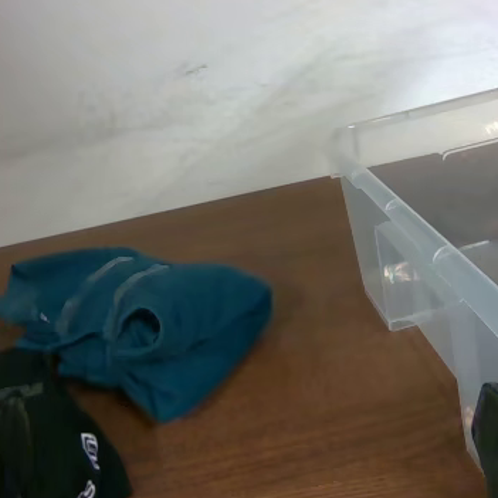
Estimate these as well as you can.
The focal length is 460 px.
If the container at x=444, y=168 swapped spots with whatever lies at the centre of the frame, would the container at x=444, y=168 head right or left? left
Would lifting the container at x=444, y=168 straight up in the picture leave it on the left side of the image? no
